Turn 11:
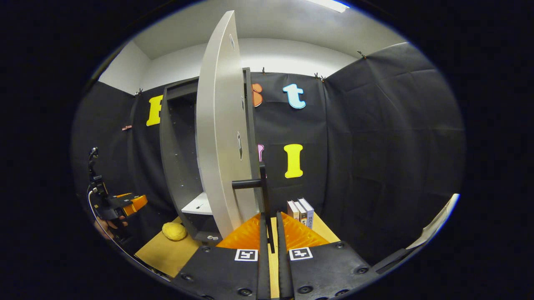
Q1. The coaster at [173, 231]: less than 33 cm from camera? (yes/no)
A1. no

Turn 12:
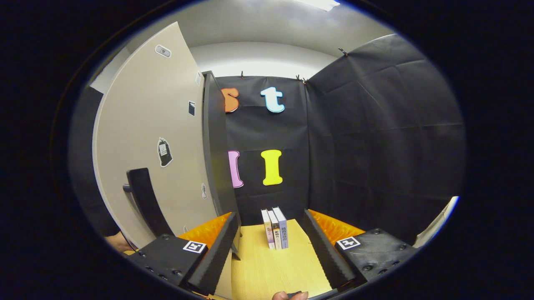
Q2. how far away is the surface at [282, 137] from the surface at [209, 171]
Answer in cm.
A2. 75.5 cm

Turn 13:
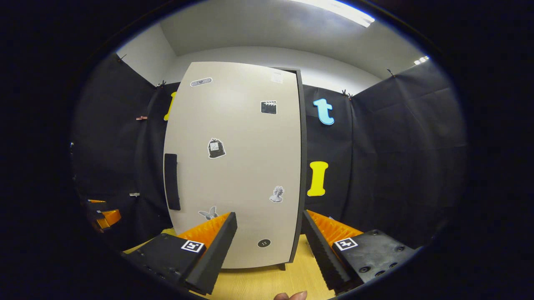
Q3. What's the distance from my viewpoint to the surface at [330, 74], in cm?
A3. 111.1 cm

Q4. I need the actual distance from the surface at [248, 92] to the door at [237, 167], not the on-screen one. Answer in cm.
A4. 21.9 cm

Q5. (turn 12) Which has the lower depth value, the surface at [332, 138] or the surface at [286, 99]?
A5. the surface at [332, 138]

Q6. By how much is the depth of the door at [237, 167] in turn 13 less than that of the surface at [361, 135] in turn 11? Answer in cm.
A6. 44.3 cm

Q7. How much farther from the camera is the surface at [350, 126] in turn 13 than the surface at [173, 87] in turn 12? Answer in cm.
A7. 84.1 cm

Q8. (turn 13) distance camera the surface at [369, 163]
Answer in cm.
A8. 82.1 cm

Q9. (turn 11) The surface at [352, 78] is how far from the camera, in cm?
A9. 70.6 cm

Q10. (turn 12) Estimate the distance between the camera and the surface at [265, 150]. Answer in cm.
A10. 102.3 cm

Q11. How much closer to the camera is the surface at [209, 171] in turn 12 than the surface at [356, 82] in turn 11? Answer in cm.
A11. 29.9 cm

